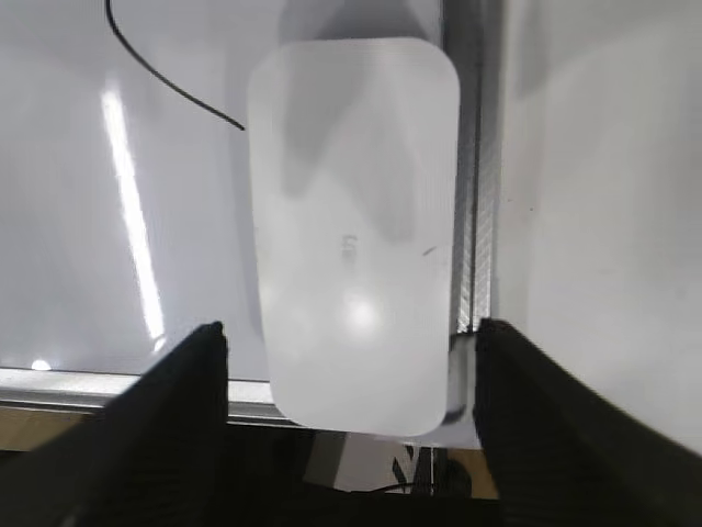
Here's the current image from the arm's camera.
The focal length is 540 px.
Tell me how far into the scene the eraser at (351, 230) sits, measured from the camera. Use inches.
6.6
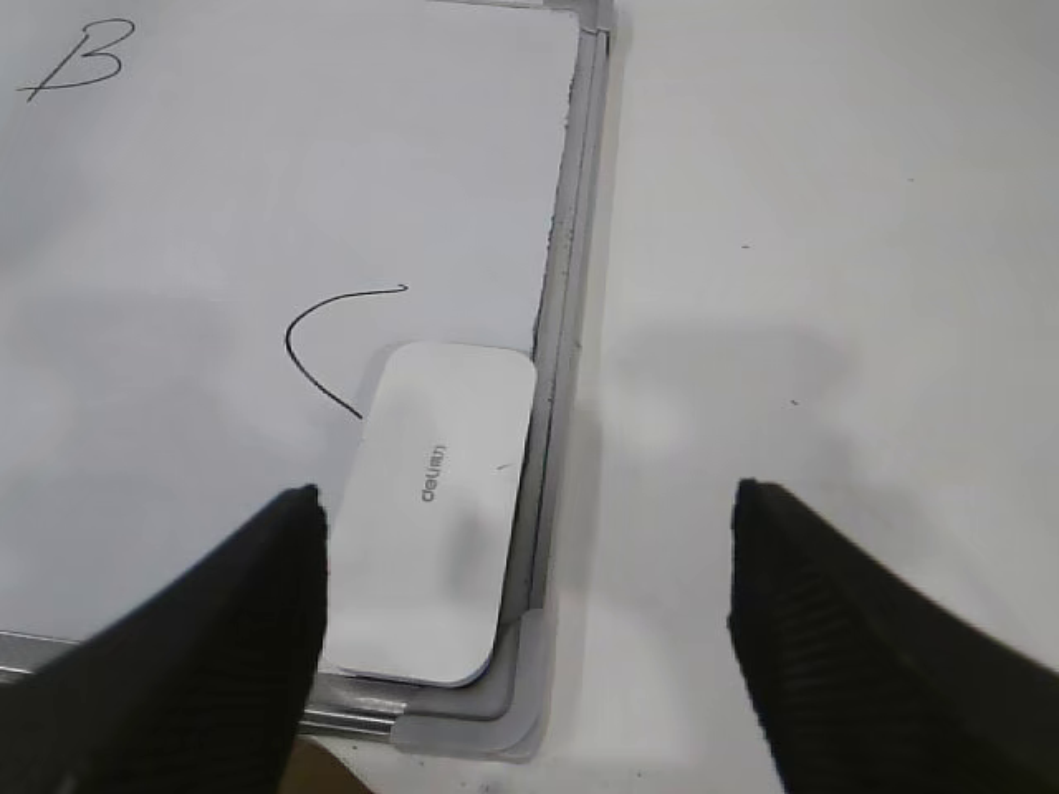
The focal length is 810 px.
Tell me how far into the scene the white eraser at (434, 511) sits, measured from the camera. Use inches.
11.4
